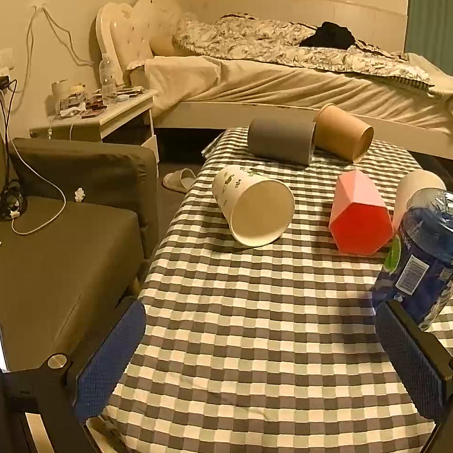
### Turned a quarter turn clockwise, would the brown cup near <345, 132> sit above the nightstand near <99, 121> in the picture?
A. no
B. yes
A

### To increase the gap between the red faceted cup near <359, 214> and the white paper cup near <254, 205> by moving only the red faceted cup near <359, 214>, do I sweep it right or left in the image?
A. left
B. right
B

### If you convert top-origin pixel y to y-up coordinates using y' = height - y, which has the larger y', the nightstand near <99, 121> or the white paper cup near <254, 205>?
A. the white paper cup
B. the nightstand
B

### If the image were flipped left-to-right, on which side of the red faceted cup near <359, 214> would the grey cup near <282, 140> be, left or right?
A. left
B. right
B

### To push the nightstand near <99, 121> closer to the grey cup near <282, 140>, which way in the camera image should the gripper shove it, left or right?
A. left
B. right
B

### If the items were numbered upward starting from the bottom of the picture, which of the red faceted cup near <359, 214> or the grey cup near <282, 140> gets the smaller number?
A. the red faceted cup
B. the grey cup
A

